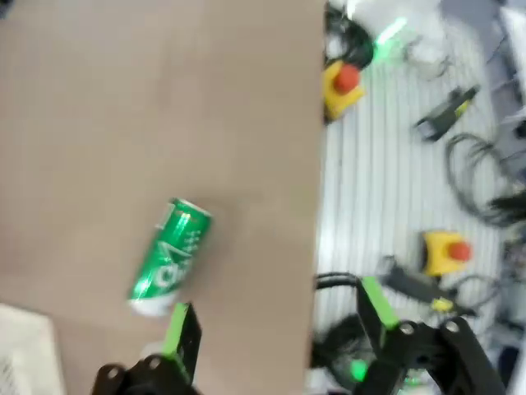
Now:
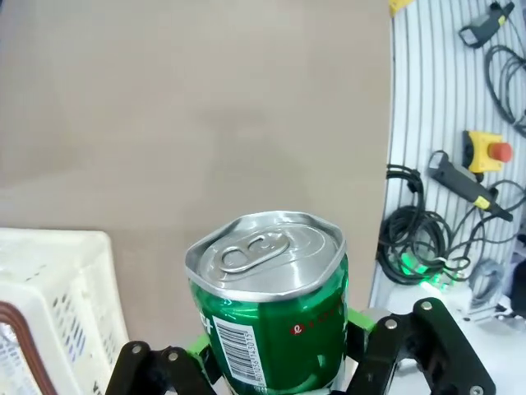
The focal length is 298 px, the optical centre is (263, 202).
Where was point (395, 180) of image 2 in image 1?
[340, 288]
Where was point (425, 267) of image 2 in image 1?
hidden
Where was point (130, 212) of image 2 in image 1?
[70, 305]
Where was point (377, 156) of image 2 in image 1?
[301, 272]
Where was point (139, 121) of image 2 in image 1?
[80, 226]
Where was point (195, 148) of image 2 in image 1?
[125, 257]
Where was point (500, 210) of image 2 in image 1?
[462, 310]
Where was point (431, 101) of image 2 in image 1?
[382, 205]
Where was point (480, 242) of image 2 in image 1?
hidden
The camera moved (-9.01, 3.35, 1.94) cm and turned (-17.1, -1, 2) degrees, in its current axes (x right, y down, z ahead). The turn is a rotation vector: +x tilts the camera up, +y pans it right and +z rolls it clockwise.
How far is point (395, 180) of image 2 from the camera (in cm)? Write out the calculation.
Match in image 1: (340, 288)
Lens distortion: too large to triangulate
Depth by eye ≈ 50.2 cm
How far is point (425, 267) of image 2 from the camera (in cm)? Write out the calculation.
Match in image 1: hidden, so can't triangulate
Depth by eye ≈ 48.4 cm
